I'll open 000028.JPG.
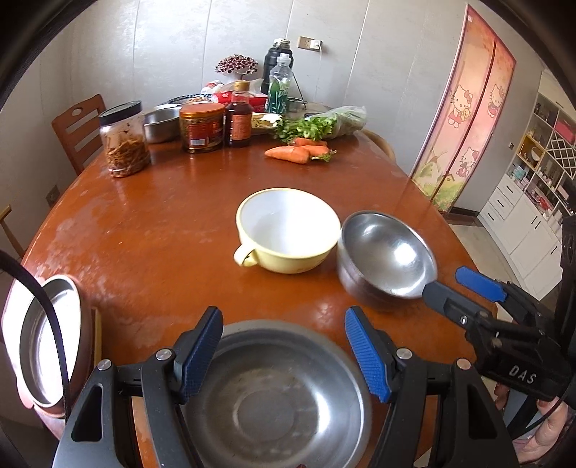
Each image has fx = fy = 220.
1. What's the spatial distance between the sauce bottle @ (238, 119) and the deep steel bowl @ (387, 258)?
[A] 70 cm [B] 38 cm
[B]
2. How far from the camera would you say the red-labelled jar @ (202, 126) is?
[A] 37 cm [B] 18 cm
[A]
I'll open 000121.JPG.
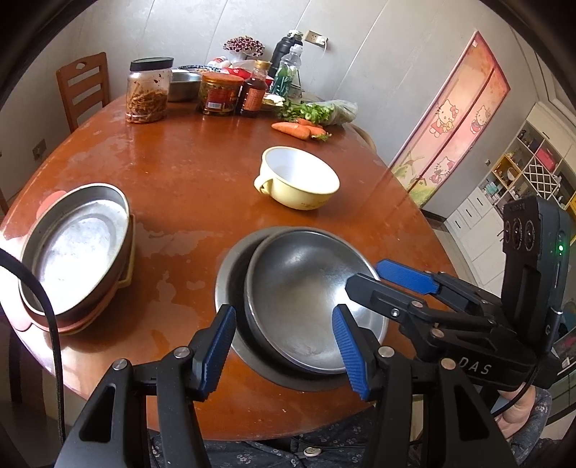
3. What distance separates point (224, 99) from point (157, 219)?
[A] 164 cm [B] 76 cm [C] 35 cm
[C]
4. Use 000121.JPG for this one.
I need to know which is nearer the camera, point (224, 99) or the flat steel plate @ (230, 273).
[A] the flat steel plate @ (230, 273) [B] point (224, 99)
[A]
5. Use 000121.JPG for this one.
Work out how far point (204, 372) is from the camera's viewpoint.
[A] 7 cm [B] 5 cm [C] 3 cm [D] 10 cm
[A]
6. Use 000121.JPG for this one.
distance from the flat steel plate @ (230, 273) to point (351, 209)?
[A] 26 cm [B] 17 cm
[A]
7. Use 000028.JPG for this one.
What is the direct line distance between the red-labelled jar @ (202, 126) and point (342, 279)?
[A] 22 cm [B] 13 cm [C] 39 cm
[C]
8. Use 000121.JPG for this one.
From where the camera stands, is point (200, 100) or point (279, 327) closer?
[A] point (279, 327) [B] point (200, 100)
[A]
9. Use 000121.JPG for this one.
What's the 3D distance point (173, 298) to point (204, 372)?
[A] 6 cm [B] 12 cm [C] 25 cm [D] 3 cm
[B]
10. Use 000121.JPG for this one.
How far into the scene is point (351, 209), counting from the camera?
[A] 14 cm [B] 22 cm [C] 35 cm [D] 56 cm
[C]
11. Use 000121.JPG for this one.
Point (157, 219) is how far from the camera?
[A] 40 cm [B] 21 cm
[B]
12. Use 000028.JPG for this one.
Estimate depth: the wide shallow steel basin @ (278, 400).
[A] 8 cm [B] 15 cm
[B]
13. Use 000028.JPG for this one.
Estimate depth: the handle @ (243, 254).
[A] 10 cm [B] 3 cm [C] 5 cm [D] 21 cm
[D]
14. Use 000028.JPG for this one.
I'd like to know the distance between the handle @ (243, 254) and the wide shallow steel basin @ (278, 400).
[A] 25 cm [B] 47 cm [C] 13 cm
[C]
